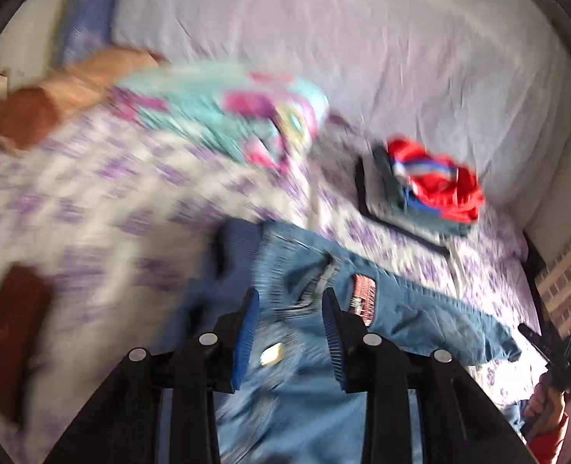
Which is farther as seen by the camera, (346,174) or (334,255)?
(346,174)

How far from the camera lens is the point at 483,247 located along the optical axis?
59.1 cm

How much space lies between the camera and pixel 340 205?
1.421 feet

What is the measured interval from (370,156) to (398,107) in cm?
28.7

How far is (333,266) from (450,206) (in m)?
0.317

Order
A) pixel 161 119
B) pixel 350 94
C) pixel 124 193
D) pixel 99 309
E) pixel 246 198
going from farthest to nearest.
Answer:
pixel 350 94 > pixel 161 119 > pixel 246 198 > pixel 124 193 > pixel 99 309

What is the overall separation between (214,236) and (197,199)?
0.065 metres

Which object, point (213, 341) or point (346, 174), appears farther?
point (346, 174)

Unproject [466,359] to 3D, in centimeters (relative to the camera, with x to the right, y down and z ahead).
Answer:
(29.2, 20.4, 25.8)

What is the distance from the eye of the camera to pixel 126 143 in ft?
1.014

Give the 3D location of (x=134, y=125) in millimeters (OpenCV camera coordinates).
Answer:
(-288, -204, 351)

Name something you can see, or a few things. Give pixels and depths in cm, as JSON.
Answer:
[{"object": "folded teal floral blanket", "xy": [231, 111], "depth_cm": 36.1}]

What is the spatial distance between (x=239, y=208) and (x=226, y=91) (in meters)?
0.228

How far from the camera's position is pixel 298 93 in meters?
0.488

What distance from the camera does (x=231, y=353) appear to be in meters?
0.071

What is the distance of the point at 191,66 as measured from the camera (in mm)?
441

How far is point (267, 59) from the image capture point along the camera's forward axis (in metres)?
0.607

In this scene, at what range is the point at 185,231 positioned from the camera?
250 mm
